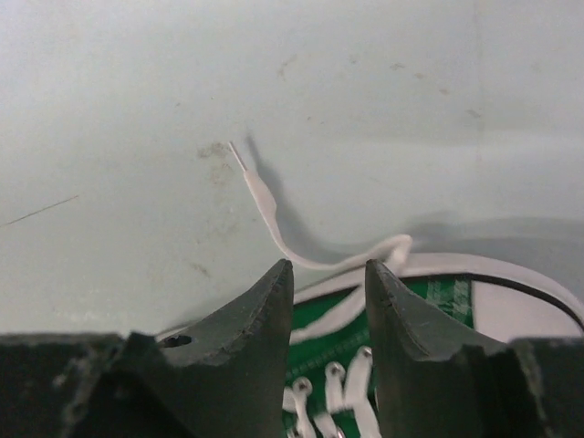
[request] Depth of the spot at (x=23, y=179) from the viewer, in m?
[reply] About 0.263 m
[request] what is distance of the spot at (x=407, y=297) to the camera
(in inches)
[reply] About 3.9 in
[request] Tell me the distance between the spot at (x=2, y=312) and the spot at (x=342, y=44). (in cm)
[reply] About 27.9 cm
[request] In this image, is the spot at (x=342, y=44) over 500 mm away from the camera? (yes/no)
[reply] No
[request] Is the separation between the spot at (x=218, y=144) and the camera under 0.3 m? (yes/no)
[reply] Yes
